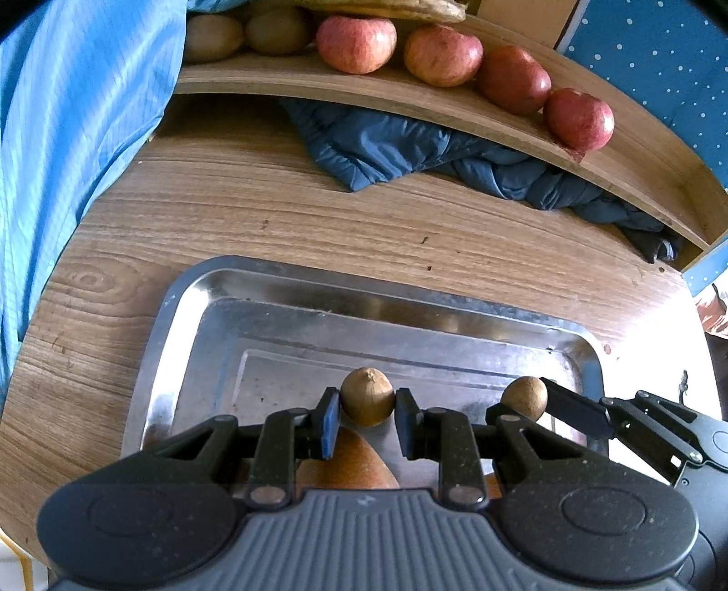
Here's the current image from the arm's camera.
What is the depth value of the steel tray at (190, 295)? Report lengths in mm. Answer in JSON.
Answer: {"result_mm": 176}
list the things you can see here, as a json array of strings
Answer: ["black gripper", "small round brown item", "metal tray", "wooden table", "curved wooden shelf", "red fruits", "brown fruits", "dark blue puffy fabric", "bright blue sheet", "blue cloth with white dots"]
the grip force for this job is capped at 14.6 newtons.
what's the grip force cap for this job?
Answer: the grip force is capped at 14.6 newtons.
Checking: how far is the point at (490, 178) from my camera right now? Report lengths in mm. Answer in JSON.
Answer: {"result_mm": 275}
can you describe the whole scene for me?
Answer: a black gripper is holding a small round brown item over a shiny metal tray on a wooden table. behind the tray there's a curved wooden shelf with red fruits and some brown ones on it, and a dark blue puffy fabric is tucked underneath. a bright blue sheet hangs on the left and a blue cloth with white dots is at the upper right.
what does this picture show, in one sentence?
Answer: a robot-style gripper holds a small brown round thing above a metal tray on a wooden table, with fruit on a shelf behind it.
